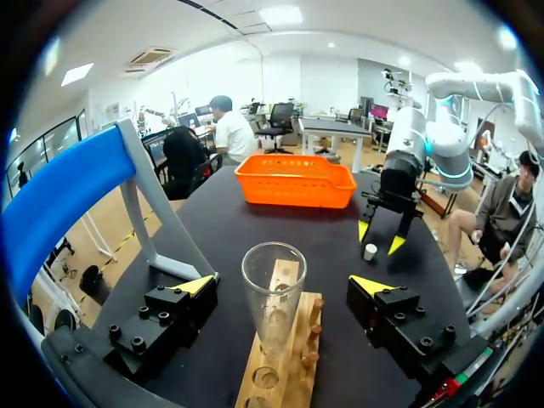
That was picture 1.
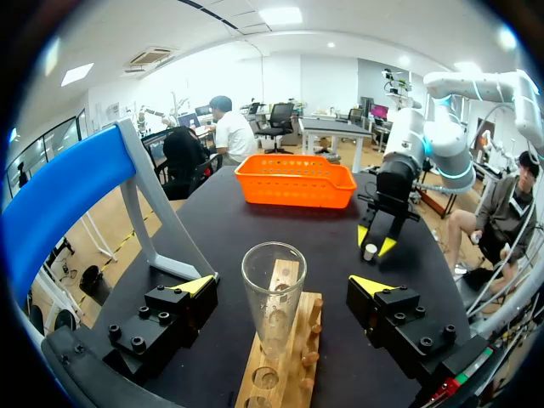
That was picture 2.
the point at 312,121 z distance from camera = 1.96 m
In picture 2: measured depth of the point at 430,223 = 1.52 m
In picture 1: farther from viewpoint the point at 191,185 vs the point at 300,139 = The point at 300,139
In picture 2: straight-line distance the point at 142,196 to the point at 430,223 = 3.89 m
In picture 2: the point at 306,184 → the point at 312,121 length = 1.90 m
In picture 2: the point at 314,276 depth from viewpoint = 0.28 m
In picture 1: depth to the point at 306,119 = 2.07 m
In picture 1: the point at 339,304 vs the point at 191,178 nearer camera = The point at 339,304
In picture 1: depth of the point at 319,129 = 1.51 m
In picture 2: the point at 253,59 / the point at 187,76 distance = 2.20 m
